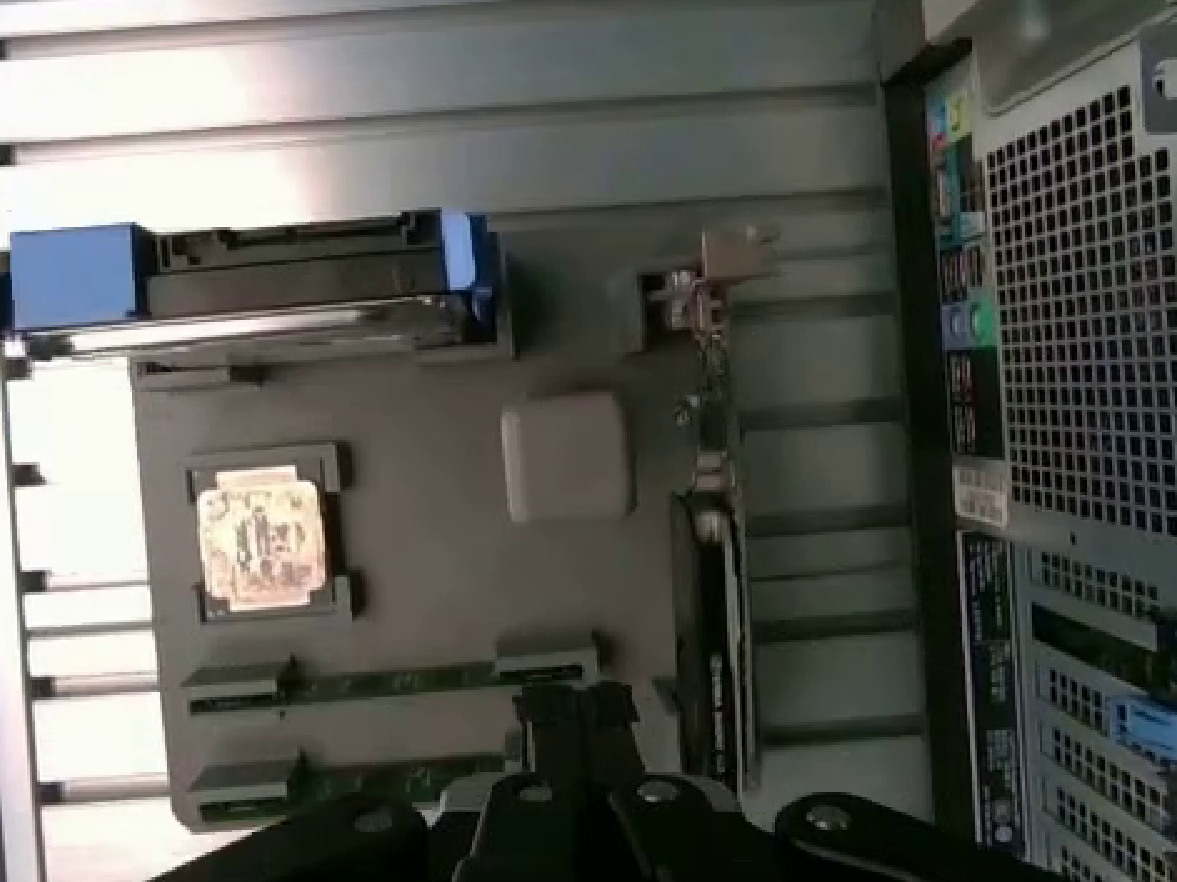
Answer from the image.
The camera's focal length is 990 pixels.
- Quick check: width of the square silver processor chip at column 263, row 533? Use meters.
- 0.04 meters
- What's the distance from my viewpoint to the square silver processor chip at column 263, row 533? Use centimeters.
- 35 centimeters
